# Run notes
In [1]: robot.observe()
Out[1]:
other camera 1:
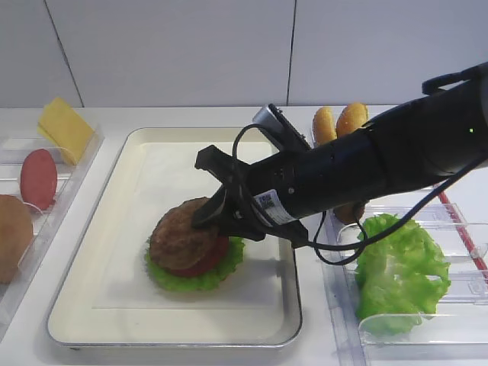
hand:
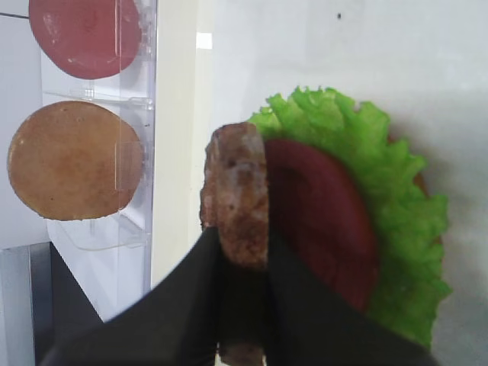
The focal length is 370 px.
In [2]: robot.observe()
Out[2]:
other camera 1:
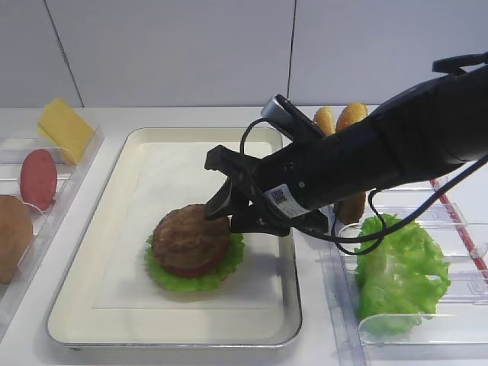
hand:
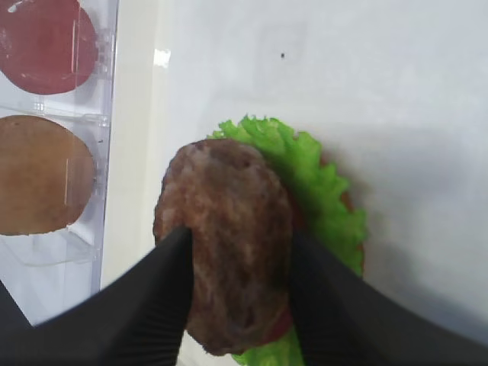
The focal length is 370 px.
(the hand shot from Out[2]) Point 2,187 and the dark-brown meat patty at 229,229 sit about 24 centimetres from each other.
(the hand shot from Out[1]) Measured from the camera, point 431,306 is 12 centimetres away.
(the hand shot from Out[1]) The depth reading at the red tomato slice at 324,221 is 13 centimetres.
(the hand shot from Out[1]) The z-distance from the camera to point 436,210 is 11 centimetres.
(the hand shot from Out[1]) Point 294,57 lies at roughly 18 centimetres from the camera.
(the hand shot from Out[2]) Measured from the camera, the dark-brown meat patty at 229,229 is 12 centimetres away.
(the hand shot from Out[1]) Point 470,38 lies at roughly 12 centimetres from the camera.
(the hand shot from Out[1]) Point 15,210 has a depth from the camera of 68 centimetres.
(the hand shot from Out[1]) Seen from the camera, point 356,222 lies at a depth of 12 centimetres.
